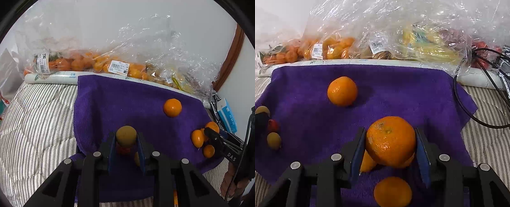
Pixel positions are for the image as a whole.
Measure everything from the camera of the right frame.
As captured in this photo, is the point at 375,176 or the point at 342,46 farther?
the point at 342,46

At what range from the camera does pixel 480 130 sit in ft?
0.518

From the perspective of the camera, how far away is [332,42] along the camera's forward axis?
289 mm

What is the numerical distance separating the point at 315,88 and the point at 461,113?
0.805 feet

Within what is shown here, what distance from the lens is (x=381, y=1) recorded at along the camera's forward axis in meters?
0.233

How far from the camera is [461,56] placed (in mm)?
179

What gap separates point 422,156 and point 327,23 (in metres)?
0.338

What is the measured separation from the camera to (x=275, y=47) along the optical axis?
31.9 cm

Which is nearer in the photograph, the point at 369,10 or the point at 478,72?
the point at 478,72

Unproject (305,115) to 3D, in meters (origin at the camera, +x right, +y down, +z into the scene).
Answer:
(-0.125, 0.021, 0.202)

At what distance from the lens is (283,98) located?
0.760 feet

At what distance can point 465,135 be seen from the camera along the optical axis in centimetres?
15.8

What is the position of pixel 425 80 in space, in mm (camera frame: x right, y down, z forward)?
(61, -33, 194)

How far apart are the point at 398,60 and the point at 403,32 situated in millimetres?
56

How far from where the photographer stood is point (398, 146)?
96 mm

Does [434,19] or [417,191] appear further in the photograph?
[434,19]

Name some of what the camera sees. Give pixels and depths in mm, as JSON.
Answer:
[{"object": "round orange", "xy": [392, 192], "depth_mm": 101}, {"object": "oval kumquat", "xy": [367, 162], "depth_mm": 128}]

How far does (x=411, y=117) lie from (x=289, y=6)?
421mm
